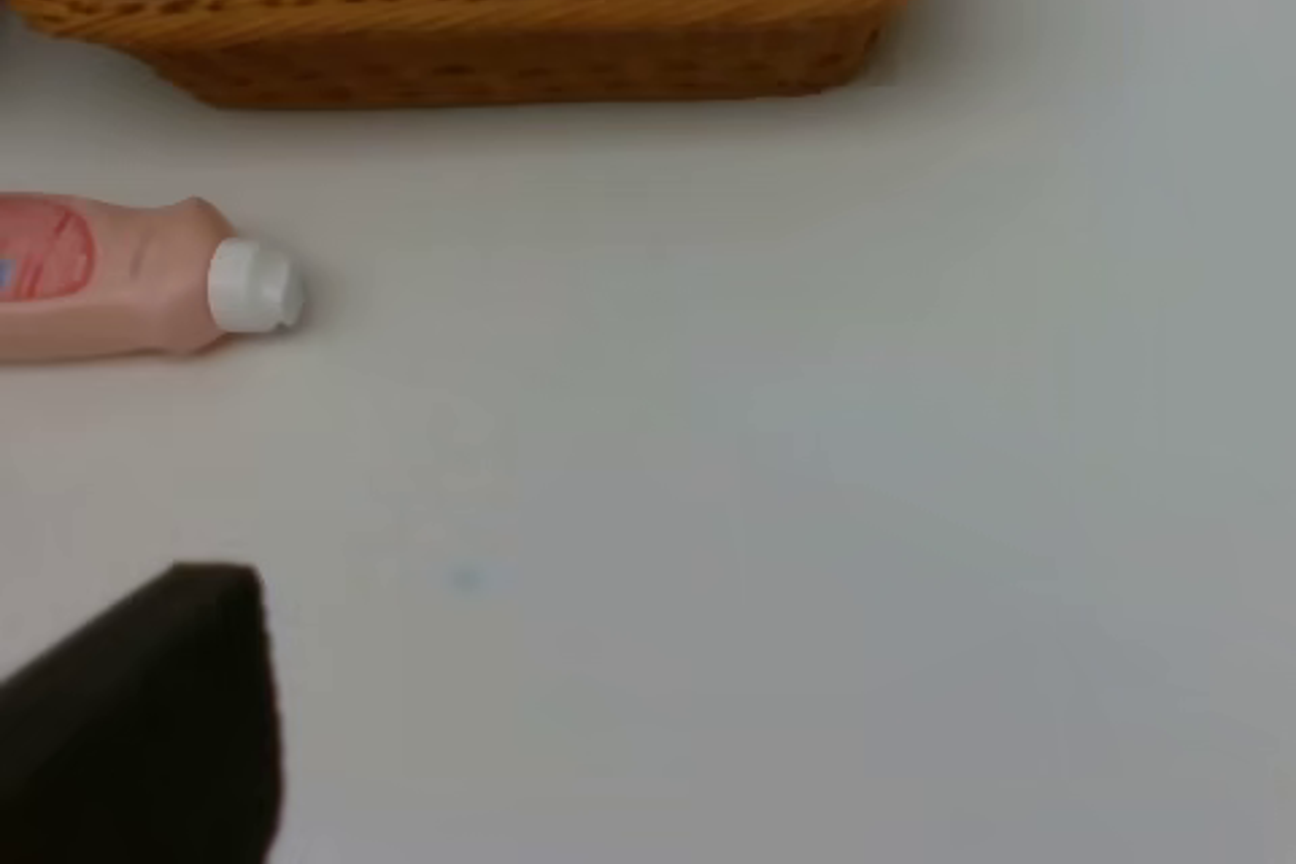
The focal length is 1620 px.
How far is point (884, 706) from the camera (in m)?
0.399
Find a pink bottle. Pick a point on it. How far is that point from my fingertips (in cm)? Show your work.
Where the fingertips would meet: at (923, 646), depth ≈ 12.0 cm
Pink bottle: at (98, 282), depth ≈ 47.0 cm
Ahead = object depth − fingertip depth = 47.0 − 12.0 = 35.0 cm
Right of the fingertips ≈ -22.2 cm
Down from the fingertips ≈ -1.5 cm
Straight-line distance = √(ahead² + right² + down²) = √(35.0² + (-22.2)² + (-1.5)²) = 41.5 cm
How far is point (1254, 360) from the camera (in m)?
0.462
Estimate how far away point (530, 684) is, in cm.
41.0
